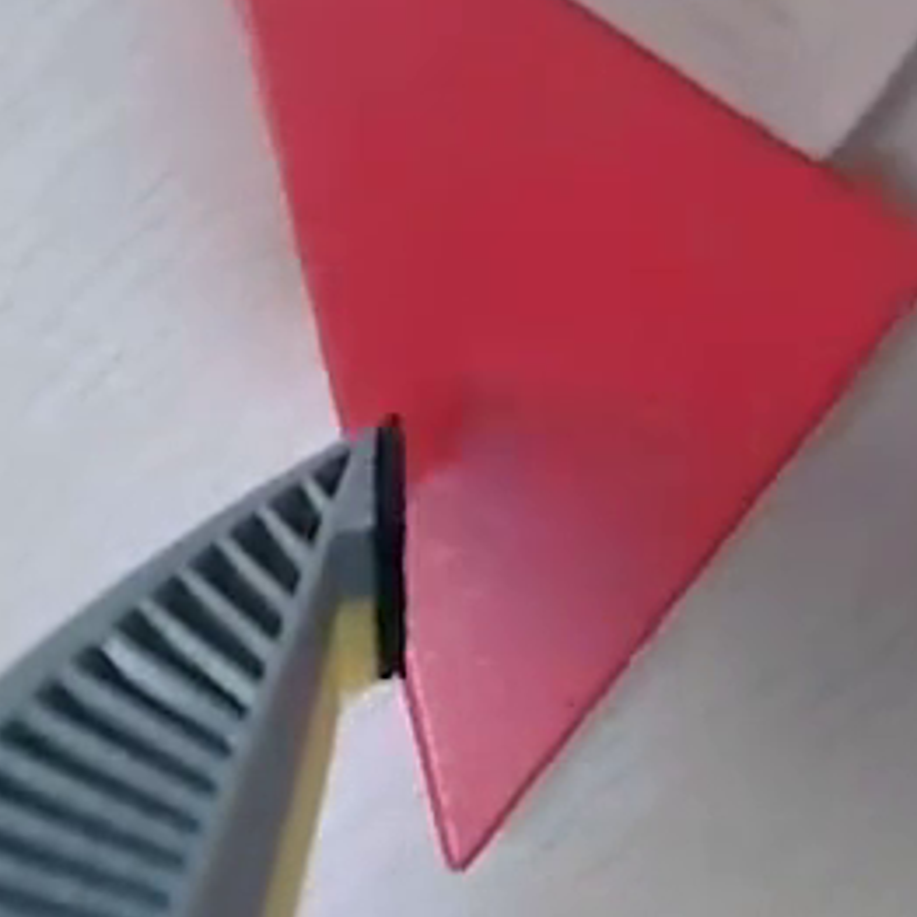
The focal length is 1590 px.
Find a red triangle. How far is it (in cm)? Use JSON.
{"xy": [519, 260], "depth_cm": 12.7}
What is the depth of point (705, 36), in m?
0.124
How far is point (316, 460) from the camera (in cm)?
11.8
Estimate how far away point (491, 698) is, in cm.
13.7
